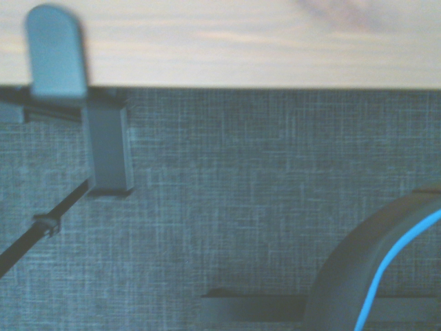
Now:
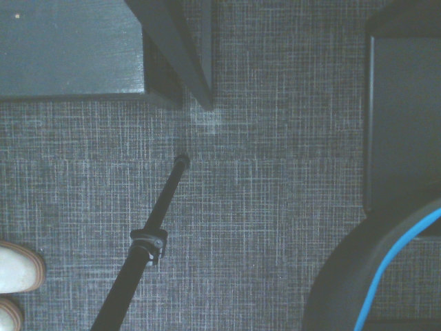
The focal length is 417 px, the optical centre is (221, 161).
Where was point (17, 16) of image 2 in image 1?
out of view
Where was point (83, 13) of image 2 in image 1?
out of view
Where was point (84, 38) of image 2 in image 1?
out of view
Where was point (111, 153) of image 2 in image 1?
[46, 162]
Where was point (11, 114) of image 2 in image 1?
out of view
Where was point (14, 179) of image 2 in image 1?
out of view
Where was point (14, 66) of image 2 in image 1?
out of view
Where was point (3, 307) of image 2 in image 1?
out of view
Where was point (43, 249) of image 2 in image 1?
out of view
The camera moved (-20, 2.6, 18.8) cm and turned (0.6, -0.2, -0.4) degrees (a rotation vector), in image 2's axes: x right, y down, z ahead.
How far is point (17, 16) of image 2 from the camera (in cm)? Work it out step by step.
Match in image 1: out of view, so can't triangulate
Depth ≈ 39.2 cm
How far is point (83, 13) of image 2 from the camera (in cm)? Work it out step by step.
Match in image 1: out of view, so can't triangulate
Depth ≈ 38.7 cm
